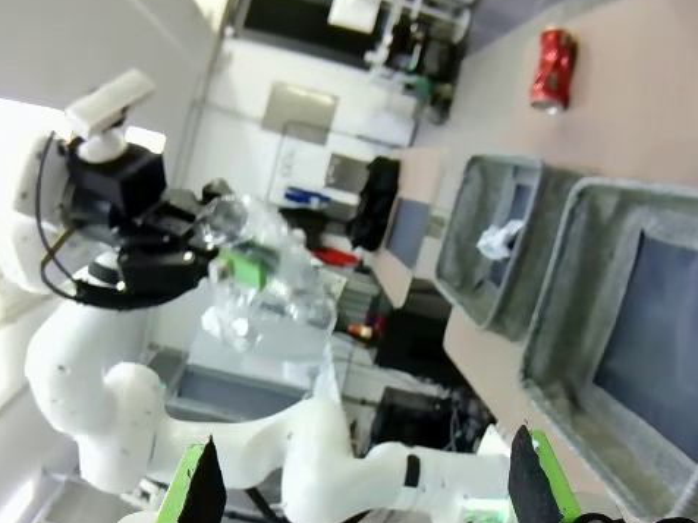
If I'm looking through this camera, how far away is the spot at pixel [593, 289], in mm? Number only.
520
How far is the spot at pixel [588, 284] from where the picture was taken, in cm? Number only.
51.9
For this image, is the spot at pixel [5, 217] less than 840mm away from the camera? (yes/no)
Yes.
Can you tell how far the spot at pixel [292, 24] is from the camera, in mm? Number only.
5177
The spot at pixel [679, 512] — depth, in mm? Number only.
260
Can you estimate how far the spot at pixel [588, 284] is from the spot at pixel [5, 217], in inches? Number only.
21.7
